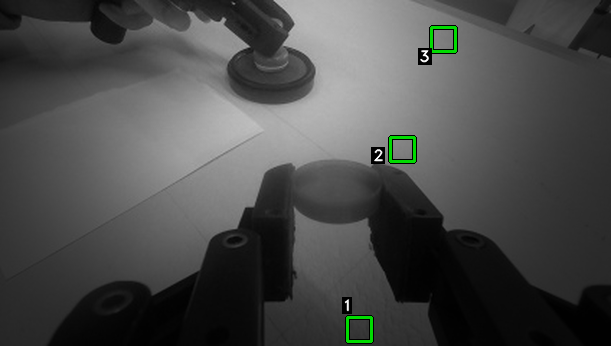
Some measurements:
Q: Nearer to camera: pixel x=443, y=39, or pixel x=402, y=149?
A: Pixel x=402, y=149
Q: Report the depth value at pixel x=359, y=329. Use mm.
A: Around 131 millimeters
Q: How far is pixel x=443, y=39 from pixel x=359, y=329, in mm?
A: Around 314 millimeters
